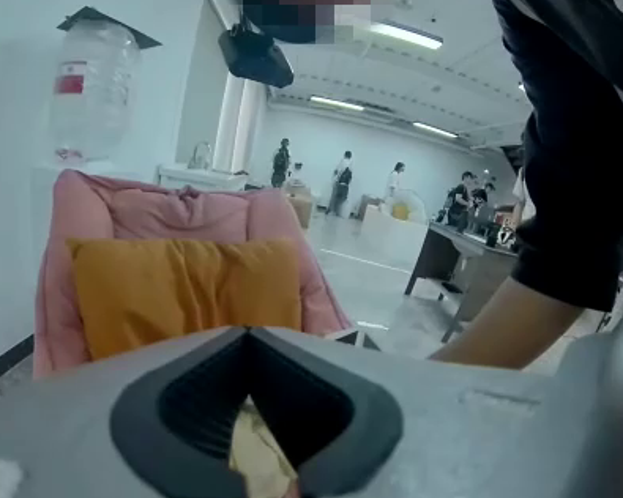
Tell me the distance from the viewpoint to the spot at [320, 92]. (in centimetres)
Approximately 400.6 centimetres

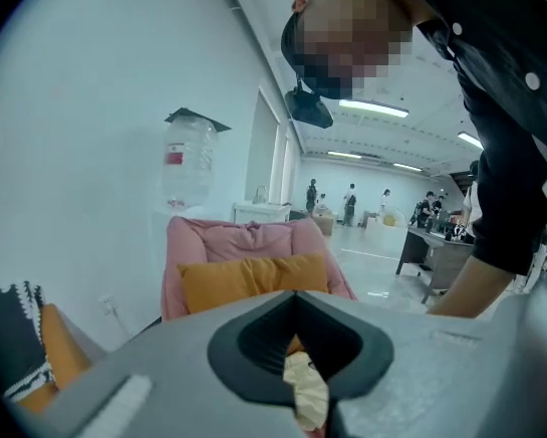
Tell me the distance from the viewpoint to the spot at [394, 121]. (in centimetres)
Approximately 225.3 centimetres

